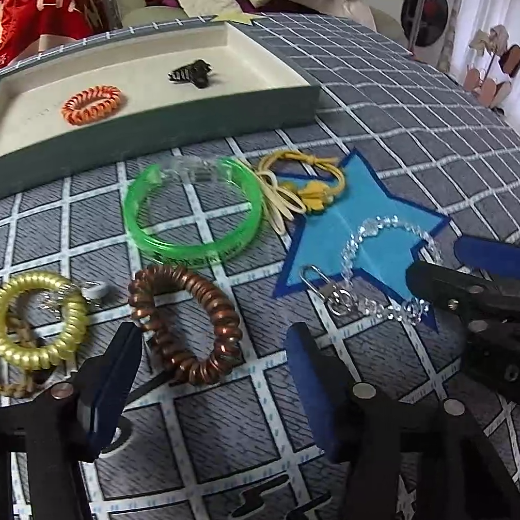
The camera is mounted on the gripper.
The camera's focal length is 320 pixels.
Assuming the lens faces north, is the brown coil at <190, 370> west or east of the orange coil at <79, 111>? east
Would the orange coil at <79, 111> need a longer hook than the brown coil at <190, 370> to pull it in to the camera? yes
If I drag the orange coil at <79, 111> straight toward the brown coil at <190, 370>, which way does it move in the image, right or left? right
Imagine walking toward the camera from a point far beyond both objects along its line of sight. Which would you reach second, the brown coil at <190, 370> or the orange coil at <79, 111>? the brown coil
